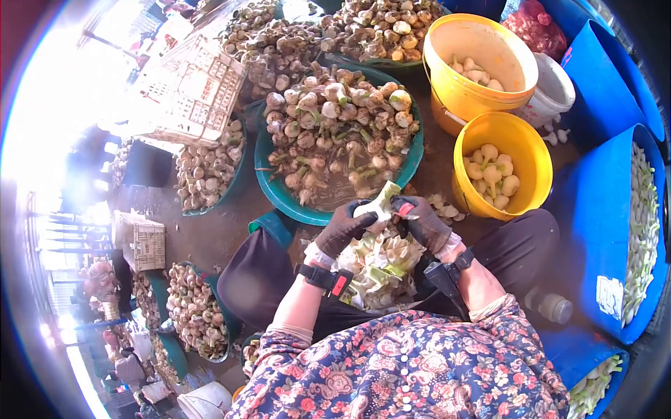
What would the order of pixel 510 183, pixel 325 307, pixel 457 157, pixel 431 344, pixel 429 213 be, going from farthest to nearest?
1. pixel 510 183
2. pixel 457 157
3. pixel 325 307
4. pixel 429 213
5. pixel 431 344

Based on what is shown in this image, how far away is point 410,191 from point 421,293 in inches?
13.05

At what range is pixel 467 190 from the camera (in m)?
0.431

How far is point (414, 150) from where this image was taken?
1.841ft

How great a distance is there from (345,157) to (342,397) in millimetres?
625

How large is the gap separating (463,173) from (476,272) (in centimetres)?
22.4

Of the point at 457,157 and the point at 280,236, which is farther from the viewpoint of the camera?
the point at 280,236

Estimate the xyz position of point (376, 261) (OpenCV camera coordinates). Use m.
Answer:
(0.065, 0.116, 0.526)

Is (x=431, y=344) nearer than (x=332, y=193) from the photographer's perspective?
Yes

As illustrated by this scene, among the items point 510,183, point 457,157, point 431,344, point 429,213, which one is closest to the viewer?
point 431,344

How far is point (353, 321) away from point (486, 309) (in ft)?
0.924

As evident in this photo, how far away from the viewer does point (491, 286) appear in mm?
299

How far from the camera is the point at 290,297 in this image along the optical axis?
353 millimetres

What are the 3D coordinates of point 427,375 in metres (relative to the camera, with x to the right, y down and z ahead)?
(0.078, 0.165, 0.166)

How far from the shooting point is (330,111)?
21.67 inches

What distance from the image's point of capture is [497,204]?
568 millimetres

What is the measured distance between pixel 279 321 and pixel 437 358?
0.265m

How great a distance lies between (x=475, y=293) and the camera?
309 mm

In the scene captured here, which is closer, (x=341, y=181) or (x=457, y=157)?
(x=457, y=157)

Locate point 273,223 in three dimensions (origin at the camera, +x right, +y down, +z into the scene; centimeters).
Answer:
(-22.7, 2.5, 60.4)

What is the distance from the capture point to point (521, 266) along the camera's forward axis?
304 mm

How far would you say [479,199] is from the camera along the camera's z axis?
1.343ft

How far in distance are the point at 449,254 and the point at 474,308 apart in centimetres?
11.3
